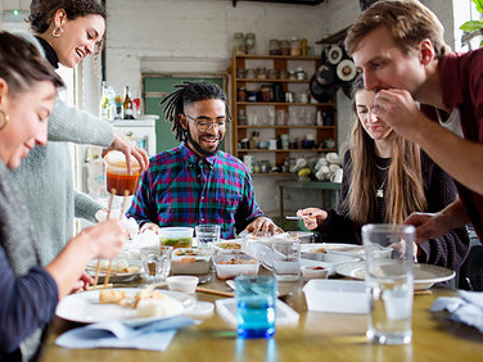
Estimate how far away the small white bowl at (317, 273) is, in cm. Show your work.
Endpoints: (301, 273), (329, 272)
Physical size ≈ 8.4 cm
Apparent size = √((329 - 301)² + (273 - 272)²) = 28 px
Focal length ≈ 480 px
Distance = focal length · physical size / apparent size = 480 · 8.4 / 28 = 144.0 cm
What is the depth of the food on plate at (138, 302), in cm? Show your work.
Endpoints: (99, 303), (181, 303)
Physical size ≈ 18.2 cm
Apparent size = 181 - 99 = 82 px
Distance = focal length · physical size / apparent size = 480 · 18.2 / 82 = 106.5 cm
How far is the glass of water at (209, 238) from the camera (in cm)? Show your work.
Endpoints: (195, 235), (220, 235)
Physical size ≈ 9.9 cm
Apparent size = 220 - 195 = 25 px
Distance = focal length · physical size / apparent size = 480 · 9.9 / 25 = 190.1 cm
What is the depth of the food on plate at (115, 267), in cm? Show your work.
Endpoints: (87, 267), (139, 267)
Physical size ≈ 15.8 cm
Apparent size = 139 - 87 = 52 px
Distance = focal length · physical size / apparent size = 480 · 15.8 / 52 = 145.8 cm
